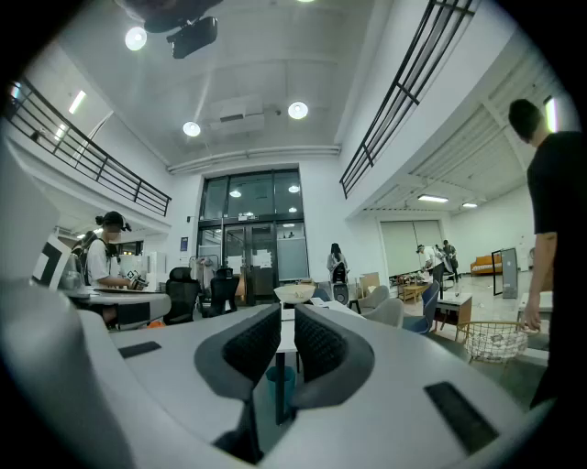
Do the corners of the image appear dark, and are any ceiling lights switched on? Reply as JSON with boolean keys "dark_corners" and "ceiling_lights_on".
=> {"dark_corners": true, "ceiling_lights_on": true}
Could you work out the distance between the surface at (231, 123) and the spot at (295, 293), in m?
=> The surface at (231, 123) and the spot at (295, 293) are 4.54 m apart.
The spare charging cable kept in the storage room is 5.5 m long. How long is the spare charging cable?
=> 5.5 m
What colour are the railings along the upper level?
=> Black
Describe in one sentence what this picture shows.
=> A wide-angle view past a gripper's jaws shows a tall, white-walled indoor space with several people, chairs, tables and a large dark-framed glass entrance.
